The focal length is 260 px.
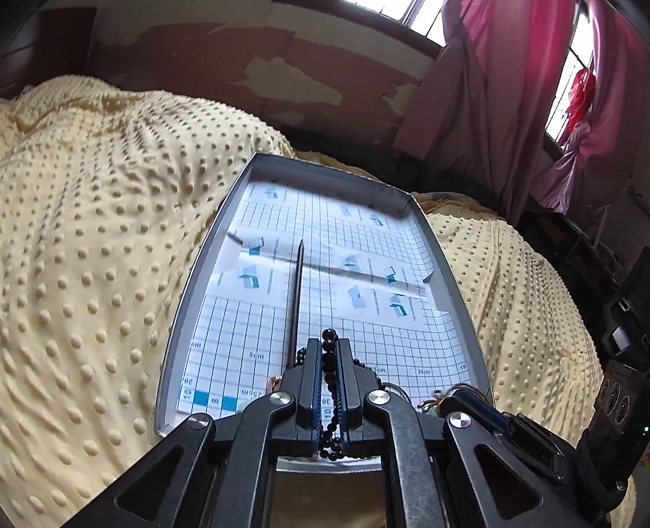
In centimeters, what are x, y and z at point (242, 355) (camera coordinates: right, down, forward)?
(-5.9, 6.5, 17.5)

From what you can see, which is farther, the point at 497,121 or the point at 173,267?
the point at 497,121

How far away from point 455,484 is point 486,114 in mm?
1142

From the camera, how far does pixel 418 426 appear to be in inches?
2.49

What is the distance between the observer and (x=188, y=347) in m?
0.16

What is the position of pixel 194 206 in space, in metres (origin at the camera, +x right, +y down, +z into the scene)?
(-0.142, -0.064, 0.261)

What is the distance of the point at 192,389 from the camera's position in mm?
145

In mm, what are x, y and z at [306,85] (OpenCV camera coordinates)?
(-68, -661, 813)

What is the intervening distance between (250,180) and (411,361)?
0.960 feet

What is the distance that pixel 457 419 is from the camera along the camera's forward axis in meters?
0.06

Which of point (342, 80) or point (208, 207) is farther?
point (342, 80)

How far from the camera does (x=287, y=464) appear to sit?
4.40 inches

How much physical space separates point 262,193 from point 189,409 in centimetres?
26.3

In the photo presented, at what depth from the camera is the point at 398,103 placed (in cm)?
84.6

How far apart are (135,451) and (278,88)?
1054 mm

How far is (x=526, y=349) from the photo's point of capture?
0.27 m

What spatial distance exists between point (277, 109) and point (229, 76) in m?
0.24

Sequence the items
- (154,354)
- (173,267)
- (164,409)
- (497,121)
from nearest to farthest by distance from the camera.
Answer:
1. (164,409)
2. (154,354)
3. (173,267)
4. (497,121)

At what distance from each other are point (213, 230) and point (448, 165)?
3.315 feet

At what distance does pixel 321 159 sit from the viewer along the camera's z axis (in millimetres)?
741

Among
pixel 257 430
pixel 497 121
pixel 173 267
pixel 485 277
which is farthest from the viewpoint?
pixel 497 121

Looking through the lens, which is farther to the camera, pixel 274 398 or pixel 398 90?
pixel 398 90

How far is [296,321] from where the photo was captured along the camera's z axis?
0.684ft
